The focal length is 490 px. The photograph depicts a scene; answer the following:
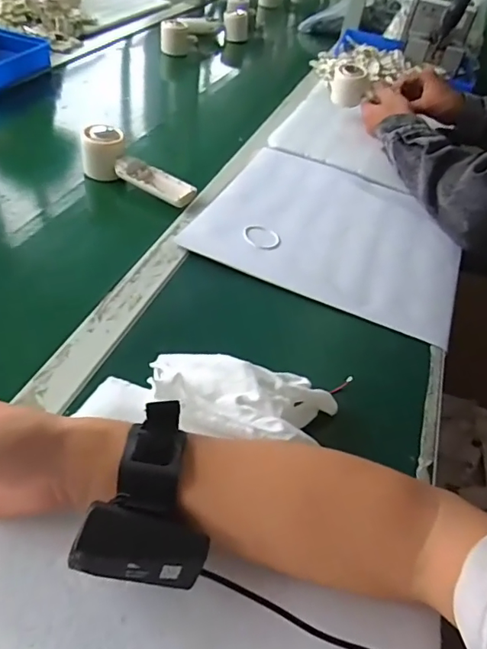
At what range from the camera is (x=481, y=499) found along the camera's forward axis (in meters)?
0.820

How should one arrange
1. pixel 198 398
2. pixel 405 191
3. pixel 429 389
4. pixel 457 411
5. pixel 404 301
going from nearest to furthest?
1. pixel 198 398
2. pixel 429 389
3. pixel 404 301
4. pixel 405 191
5. pixel 457 411

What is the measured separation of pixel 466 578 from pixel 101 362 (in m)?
0.318

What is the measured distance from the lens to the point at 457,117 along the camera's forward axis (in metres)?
0.900

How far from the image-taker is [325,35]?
135.9 centimetres

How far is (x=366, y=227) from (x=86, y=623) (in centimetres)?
53.5

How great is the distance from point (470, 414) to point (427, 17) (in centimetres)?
85.4

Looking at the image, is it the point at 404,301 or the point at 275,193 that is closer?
the point at 404,301

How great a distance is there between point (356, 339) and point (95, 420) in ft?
1.008

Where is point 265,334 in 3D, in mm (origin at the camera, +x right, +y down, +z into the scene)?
(23, 11, 507)

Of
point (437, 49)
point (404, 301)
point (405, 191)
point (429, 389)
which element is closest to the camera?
point (429, 389)

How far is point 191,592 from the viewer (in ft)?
0.914

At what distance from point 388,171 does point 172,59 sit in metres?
0.598

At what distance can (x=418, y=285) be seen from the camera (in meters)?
0.580

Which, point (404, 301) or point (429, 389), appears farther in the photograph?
point (404, 301)

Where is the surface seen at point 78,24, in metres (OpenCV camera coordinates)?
(-0.349, -0.634, 1.032)

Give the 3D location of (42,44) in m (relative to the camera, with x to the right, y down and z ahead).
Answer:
(-0.350, -0.487, 0.850)

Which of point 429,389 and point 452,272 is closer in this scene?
point 429,389

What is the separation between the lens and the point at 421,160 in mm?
683

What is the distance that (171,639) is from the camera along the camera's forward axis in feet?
0.869

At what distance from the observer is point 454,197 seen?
62.5cm

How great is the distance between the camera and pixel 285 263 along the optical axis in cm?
56.7

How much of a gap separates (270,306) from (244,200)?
7.50 inches
